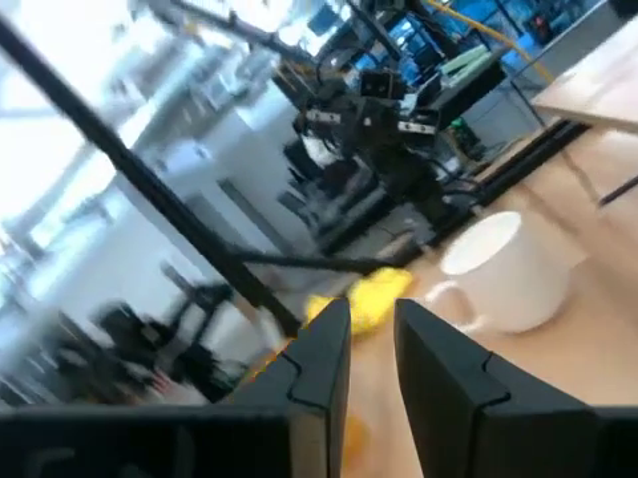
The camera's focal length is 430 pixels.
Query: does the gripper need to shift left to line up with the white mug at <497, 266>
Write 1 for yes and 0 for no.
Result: 0
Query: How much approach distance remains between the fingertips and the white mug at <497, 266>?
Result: 9.7 in.
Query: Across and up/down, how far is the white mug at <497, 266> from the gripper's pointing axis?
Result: Right by 5.0 in and down by 3.8 in.
